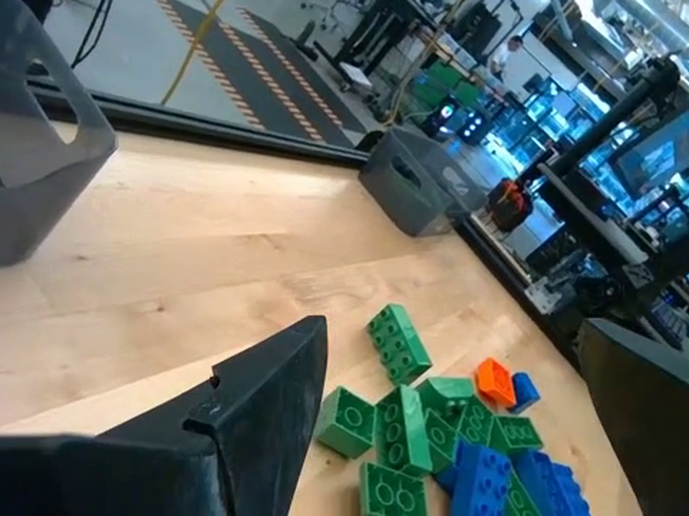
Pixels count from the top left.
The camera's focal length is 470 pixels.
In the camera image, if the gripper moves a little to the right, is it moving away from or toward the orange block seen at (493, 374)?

toward

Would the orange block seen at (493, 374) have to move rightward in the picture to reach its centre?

no

